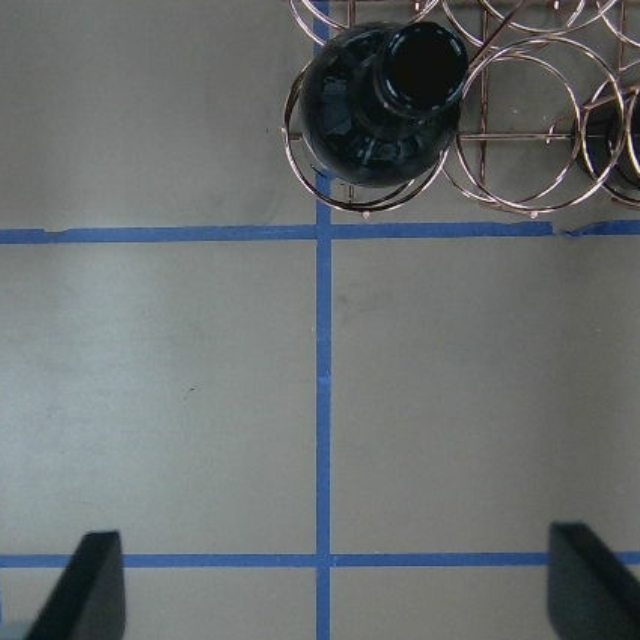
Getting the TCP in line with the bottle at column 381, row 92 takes 2.0 centimeters to the right and 11.3 centimeters up.
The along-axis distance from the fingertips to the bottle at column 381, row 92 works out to 6.6 centimeters.
